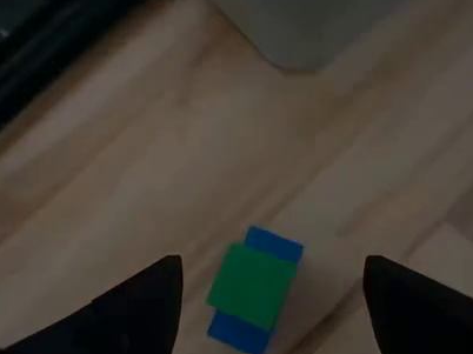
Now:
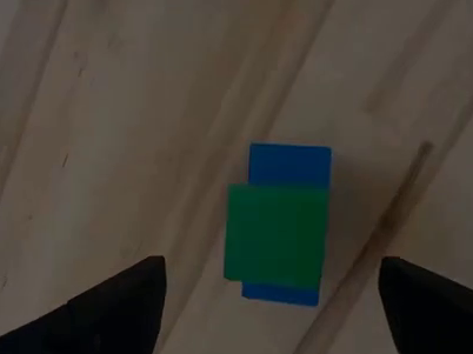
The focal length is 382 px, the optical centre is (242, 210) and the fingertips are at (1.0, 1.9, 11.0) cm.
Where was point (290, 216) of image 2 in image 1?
[267, 272]
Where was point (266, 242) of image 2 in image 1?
[247, 284]
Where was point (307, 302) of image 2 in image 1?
[254, 352]
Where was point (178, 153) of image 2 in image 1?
[192, 221]
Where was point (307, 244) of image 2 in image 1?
[273, 295]
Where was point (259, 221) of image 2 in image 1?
[246, 269]
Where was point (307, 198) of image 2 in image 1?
[281, 264]
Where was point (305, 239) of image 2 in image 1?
[273, 291]
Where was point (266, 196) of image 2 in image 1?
[255, 255]
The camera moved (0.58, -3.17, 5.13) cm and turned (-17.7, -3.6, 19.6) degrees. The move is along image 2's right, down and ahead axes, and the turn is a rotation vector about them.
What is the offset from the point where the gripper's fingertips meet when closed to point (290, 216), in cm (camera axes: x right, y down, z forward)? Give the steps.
In image 1: (267, 272)
Lens distortion: small
Corrected for the turn = (267, 272) rotated by (17.7, 3.6, -19.6) degrees = (290, 139)
Disparity in y = 139 - 216 = -77 px
Pixels from centre = 139 - 210 = -71 px
Depth = (focal length * move down - pixels from centre * move ahead) / disparity = (382 * (-3.17) - (-71) * 5.13) / (-77) = (-1210.94 - (-364.23)) / (-77) = -846.71 / (-77) = 11.0 cm
Right of the camera = (x - centre x) * depth / focal length = (290 - 242) * 11.0 / 382 = 1.4 cm
Down from the camera = (y - centre y) * depth / focal length = (216 - 210) * 11.0 / 382 = 0.2 cm
From the fingertips = (right, down, depth) - fingertips = (1.4, 0.2, 11.0) - (1.0, 1.9, 11.0) = (0.4, -1.7, 0.0) cm
Between the fingers? maybe
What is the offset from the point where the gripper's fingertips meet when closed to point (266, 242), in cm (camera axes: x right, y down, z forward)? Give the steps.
In image 1: (247, 284)
Lens distortion: small
Corrected for the turn = (247, 284) rotated by (17.7, 3.6, -19.6) degrees = (275, 157)
Disparity in y = 157 - 242 = -85 px
Pixels from centre = 157 - 210 = -53 px
Depth = (focal length * move down - pixels from centre * move ahead) / disparity = (382 * (-3.17) - (-53) * 5.13) / (-85) = (-1210.94 - (-271.89)) / (-85) = -939.05 / (-85) = 11.0 cm
Right of the camera = (x - centre x) * depth / focal length = (266 - 242) * 11.0 / 382 = 0.7 cm
Down from the camera = (y - centre y) * depth / focal length = (242 - 210) * 11.0 / 382 = 0.9 cm
From the fingertips = (right, down, depth) - fingertips = (0.7, 0.9, 11.0) - (1.0, 1.9, 11.0) = (-0.3, -1.0, 0.0) cm
Between the fingers? yes
